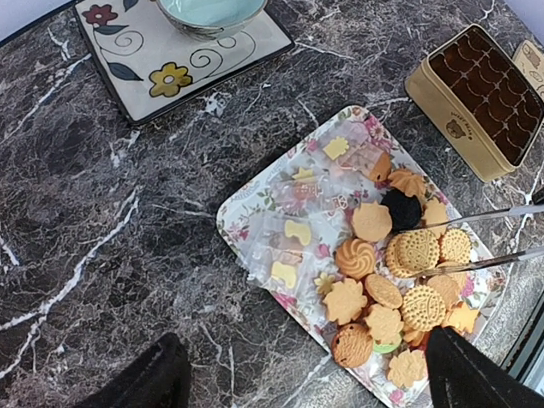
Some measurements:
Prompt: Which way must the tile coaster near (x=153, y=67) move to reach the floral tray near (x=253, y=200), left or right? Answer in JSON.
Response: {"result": "right"}

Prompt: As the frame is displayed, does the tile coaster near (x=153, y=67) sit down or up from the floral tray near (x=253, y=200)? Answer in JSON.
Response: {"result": "up"}

